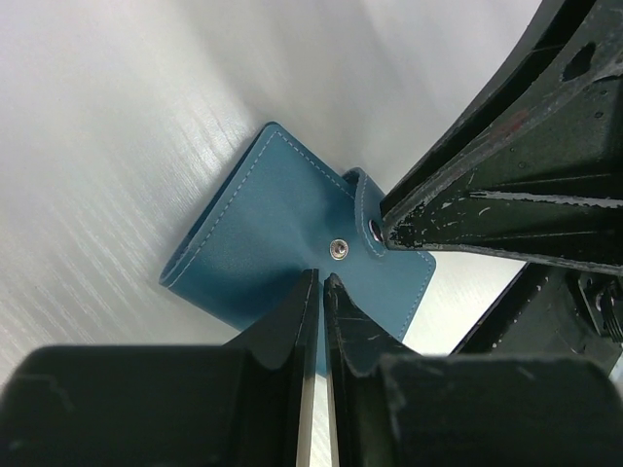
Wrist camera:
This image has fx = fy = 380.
The direct distance between the surface at (575, 78) and the surface at (248, 195) works out to 10.5 centimetres.
Relative to the camera, the surface at (517, 145) sits at a depth of 11.1 centimetres.
The straight-line distance between the surface at (295, 429) and the surface at (357, 348) is 1.9 centimetres.
In terms of distance to the camera, between the surface at (248, 195) and the surface at (357, 348) the larger belongs to the surface at (248, 195).
The distance from the surface at (153, 140) to the surface at (517, 145) is 12.1 centimetres.
Looking at the surface at (575, 78) and the surface at (153, 140), what sits nearer the lens is the surface at (575, 78).
